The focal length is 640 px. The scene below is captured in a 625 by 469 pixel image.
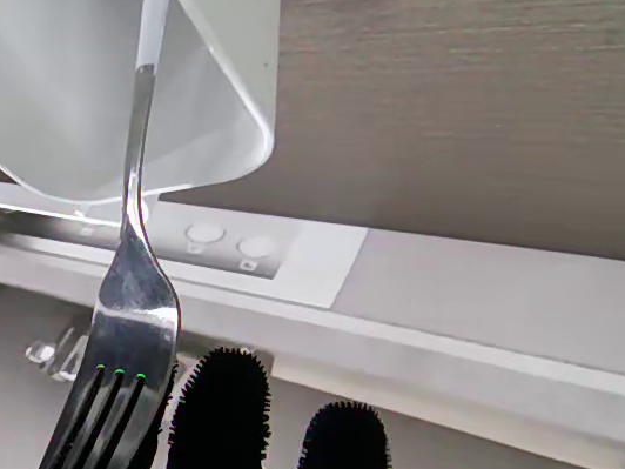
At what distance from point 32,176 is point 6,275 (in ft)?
1.23

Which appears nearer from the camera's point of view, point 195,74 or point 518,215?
point 195,74

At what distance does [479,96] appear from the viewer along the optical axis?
0.27 meters

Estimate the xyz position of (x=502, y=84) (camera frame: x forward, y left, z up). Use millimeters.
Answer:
(256, -62, 50)

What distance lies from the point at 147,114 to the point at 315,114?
18.6 cm

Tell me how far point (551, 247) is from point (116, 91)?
270 millimetres

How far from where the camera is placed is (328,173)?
1.145 ft

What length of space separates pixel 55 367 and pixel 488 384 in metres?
0.24

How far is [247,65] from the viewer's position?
100mm

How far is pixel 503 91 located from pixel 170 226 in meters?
0.24

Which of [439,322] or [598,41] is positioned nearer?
[598,41]

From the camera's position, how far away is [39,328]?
403 millimetres

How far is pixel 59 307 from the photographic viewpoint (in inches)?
16.22

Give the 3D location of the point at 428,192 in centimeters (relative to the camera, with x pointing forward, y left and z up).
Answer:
(34.0, -5.2, 1.9)

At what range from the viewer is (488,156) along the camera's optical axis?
0.30 metres

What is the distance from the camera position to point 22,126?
0.12m

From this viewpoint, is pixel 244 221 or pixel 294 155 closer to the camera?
pixel 294 155

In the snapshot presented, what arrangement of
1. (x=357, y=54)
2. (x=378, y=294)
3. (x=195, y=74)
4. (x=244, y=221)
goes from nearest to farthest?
(x=195, y=74), (x=357, y=54), (x=378, y=294), (x=244, y=221)

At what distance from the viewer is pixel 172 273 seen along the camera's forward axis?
40.9cm

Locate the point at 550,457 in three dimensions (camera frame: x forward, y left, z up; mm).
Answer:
(293, -96, -94)

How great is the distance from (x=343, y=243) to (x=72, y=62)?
0.28 meters

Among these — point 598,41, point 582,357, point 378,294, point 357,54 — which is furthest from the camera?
point 378,294

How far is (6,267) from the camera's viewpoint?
45.4 centimetres
